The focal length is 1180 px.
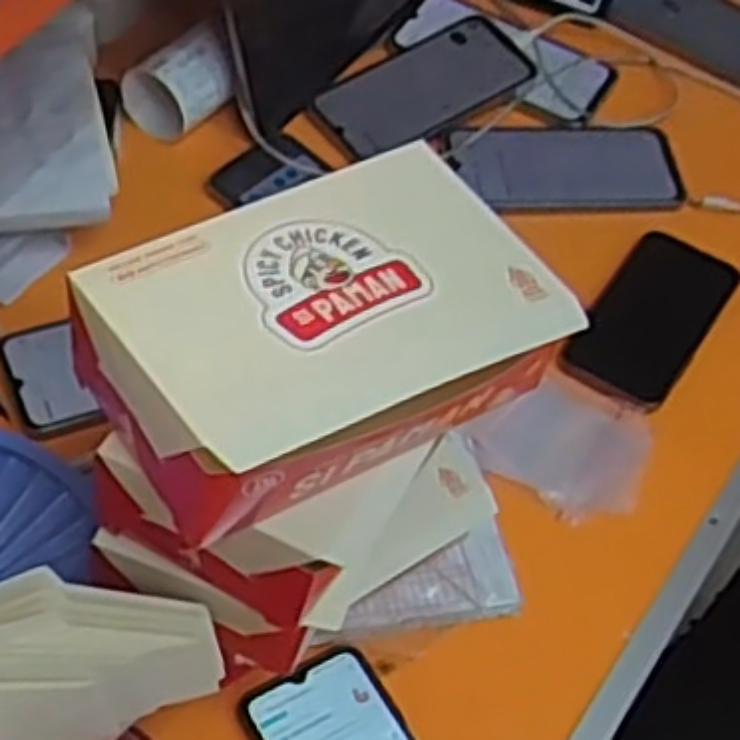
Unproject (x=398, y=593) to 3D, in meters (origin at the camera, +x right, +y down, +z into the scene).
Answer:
(0.016, 0.130, 0.684)

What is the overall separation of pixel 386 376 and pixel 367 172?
0.12 metres

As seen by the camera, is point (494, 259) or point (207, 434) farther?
point (494, 259)

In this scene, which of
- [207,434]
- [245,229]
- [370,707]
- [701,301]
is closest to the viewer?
[207,434]

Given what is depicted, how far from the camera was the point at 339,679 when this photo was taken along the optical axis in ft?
2.12

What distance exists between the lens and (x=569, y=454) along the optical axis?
752 millimetres

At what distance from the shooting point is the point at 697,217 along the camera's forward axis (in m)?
0.91

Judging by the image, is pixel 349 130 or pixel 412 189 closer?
pixel 412 189

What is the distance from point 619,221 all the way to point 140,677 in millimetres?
545

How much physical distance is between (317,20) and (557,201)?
0.807 feet

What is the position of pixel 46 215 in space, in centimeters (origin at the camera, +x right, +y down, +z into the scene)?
(-21.1, -10.0, 76.9)

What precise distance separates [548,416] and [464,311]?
12.04 inches

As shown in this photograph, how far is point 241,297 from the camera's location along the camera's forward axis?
467 mm

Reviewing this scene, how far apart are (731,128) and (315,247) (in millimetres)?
572

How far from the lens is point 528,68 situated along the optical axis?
3.124 ft

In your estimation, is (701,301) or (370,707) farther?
(701,301)

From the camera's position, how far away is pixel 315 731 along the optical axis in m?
0.63

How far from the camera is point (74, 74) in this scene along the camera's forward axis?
79.8cm

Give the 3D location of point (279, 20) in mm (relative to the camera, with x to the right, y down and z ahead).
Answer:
(-74, -274, 974)

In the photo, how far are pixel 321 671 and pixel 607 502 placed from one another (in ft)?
0.68

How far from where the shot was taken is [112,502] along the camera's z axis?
525 millimetres

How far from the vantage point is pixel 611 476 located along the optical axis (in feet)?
2.43

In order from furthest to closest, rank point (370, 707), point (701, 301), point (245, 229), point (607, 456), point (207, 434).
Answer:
point (701, 301), point (607, 456), point (370, 707), point (245, 229), point (207, 434)
